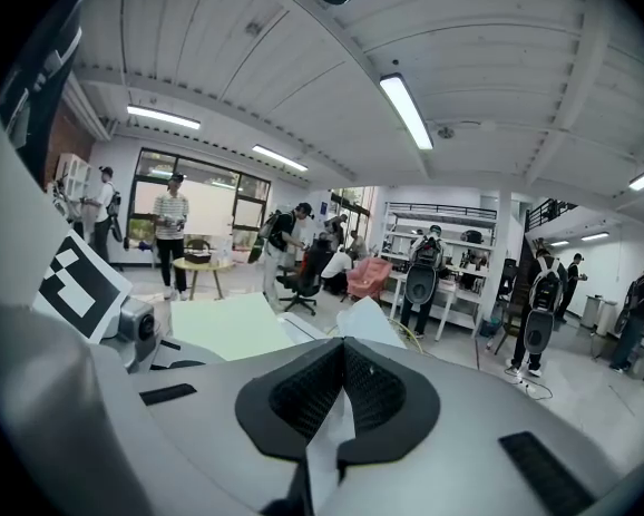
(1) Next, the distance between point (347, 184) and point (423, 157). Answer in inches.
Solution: That's roughly 86.7 in.
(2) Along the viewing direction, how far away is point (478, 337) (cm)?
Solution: Point (478, 337) sits about 179.2 cm away.
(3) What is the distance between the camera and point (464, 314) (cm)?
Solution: I'd estimate 229.4 cm.
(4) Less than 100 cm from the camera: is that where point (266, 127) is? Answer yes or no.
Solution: No.
